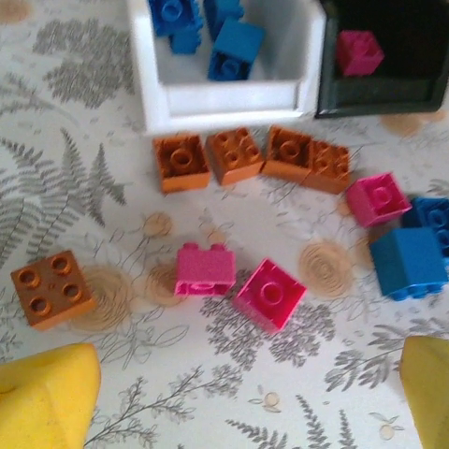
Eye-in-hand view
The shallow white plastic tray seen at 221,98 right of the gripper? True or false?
false
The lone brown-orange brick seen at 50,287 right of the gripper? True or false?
false
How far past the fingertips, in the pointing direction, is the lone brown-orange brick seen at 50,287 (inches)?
3.4in
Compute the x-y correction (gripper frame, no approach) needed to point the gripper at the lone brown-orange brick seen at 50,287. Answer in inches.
4.0in to the left and 1.6in down
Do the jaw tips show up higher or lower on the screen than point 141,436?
higher
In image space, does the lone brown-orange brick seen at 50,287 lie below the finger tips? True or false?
false
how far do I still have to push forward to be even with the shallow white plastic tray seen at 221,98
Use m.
0.182m
